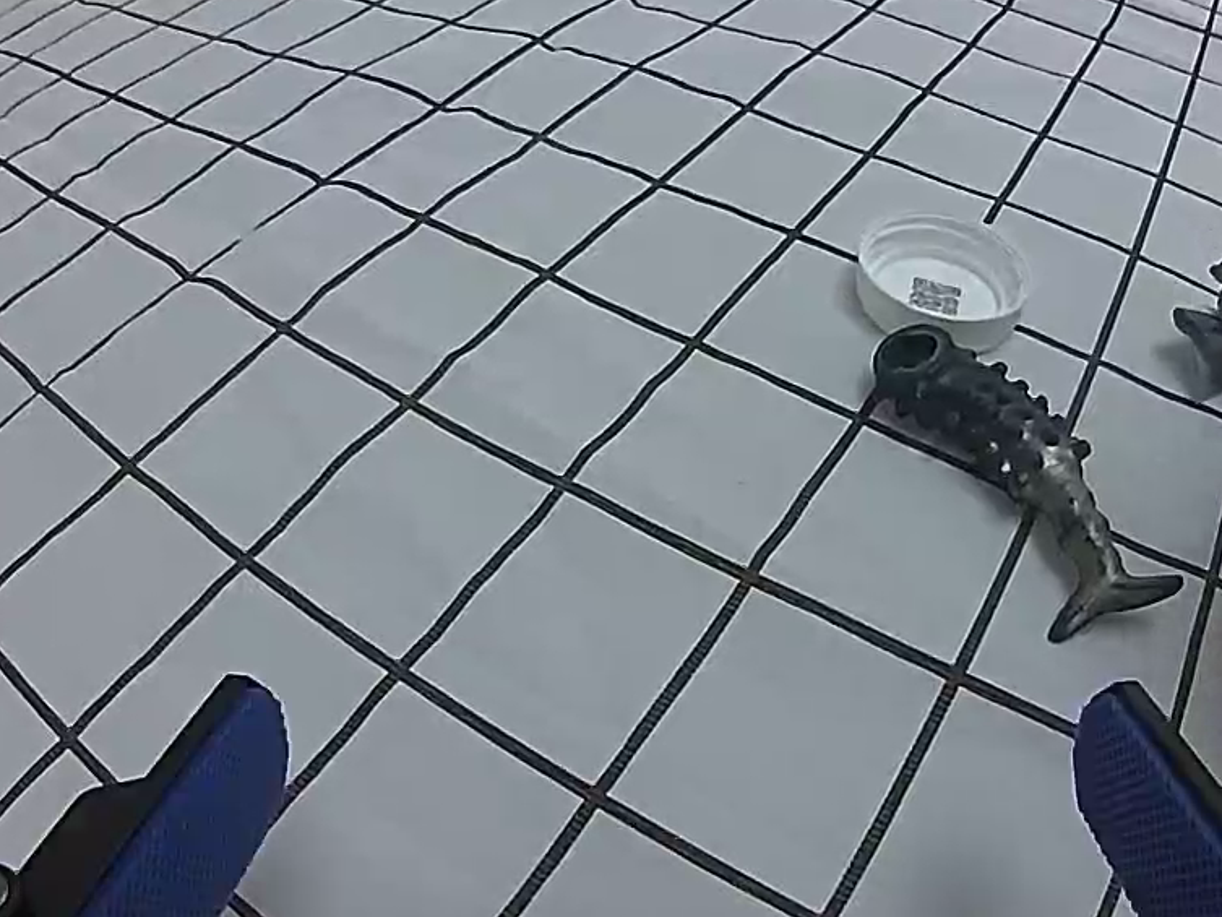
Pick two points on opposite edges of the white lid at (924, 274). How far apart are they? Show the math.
Physical span: about 4.1 cm
Endpoints: (858, 261), (1027, 296)
Span in the image = sqrt((1027 - 858)^2 + (296 - 261)^2) = 173 px
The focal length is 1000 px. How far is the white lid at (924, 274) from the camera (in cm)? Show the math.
Distance = focal length * physical span / span in the image = 1000 * 4.1 / 173 = 23.7 cm
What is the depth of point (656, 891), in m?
0.133
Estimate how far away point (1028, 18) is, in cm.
34.9
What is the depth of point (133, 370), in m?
0.201
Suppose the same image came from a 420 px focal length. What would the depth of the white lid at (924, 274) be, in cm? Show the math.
Distance = focal length * physical span / span in the image = 420 * 4.1 / 173 = 10.0 cm
